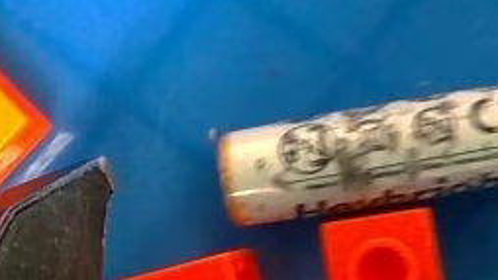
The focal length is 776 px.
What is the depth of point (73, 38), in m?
0.134
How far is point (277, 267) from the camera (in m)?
0.124
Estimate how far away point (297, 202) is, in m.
0.114
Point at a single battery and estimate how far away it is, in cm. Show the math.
Location: (396, 149)
Edge pixels: (388, 102), (405, 203)
Size in pixels = √((405 − 388)² + (203 − 102)²) = 102 px
Actual size ≈ 1.5 cm
Distance = focal length × actual size ÷ size in pixels = 776 × 1.5 ÷ 102 = 11.4 cm
